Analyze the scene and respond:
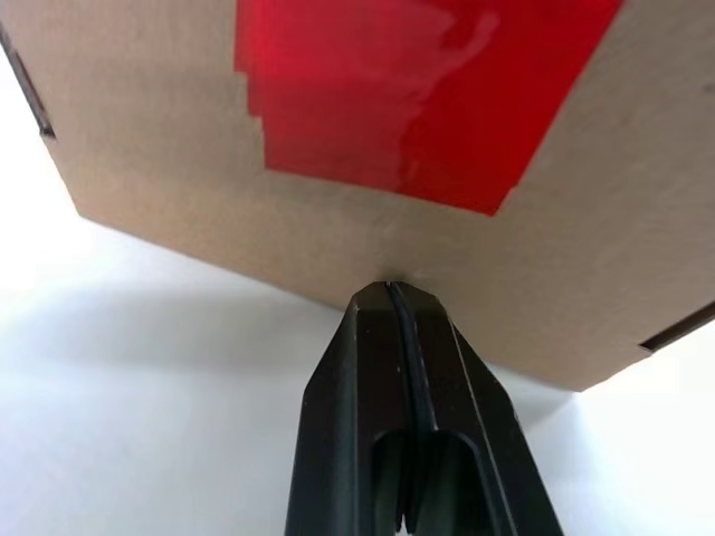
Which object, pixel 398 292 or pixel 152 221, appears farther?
pixel 152 221

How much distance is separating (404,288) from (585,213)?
32 mm

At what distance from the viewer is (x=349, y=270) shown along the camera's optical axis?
9.5 cm

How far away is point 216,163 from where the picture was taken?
0.08 metres

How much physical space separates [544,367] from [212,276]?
8.7cm

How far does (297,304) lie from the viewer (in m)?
0.11

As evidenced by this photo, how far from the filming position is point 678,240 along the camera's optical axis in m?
0.07

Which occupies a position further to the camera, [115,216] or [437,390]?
[115,216]

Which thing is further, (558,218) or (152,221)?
(152,221)

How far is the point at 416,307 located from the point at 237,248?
0.05 m

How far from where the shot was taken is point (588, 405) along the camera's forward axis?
0.380ft

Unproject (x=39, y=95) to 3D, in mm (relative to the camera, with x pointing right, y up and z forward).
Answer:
(-65, 36, 89)

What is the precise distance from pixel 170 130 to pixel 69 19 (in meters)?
0.02

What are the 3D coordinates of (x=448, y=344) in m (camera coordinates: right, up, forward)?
(0.014, -0.012, 0.067)

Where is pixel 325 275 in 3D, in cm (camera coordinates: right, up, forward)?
(-0.7, -0.1, 9.9)

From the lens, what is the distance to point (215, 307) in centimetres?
11.2

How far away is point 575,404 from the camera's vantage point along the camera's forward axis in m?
0.12

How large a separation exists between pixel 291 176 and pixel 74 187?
71mm

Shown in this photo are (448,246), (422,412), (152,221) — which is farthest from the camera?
(152,221)

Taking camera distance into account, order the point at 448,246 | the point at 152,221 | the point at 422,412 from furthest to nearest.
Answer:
the point at 152,221 > the point at 448,246 > the point at 422,412

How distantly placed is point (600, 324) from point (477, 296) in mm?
24

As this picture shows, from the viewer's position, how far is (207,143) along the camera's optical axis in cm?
8.0

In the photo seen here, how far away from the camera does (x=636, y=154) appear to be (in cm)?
6.1
